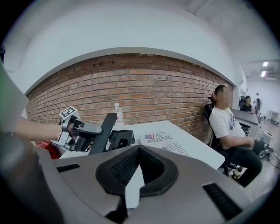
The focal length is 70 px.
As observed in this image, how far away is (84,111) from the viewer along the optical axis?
1.925 feet

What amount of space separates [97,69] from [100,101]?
12.98 inches

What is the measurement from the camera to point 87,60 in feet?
1.619

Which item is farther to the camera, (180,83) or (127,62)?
(180,83)

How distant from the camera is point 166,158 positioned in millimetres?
65

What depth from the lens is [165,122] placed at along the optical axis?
0.672 metres

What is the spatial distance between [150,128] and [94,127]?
44.7 centimetres

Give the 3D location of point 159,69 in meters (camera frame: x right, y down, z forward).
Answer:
(0.200, -0.436, 0.616)

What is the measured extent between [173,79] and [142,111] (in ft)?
1.614

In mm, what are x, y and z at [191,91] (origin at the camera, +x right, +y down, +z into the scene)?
(629, -250, 708)

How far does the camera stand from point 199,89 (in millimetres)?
723

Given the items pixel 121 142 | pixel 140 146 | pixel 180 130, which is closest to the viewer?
pixel 140 146

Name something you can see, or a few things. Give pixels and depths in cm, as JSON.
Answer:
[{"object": "handset", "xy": [104, 131], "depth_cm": 20.9}]

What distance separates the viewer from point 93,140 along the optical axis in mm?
203

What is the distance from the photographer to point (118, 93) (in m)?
0.606

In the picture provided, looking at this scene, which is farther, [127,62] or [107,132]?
[127,62]

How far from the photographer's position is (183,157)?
0.213 ft

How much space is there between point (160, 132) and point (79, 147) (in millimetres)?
415
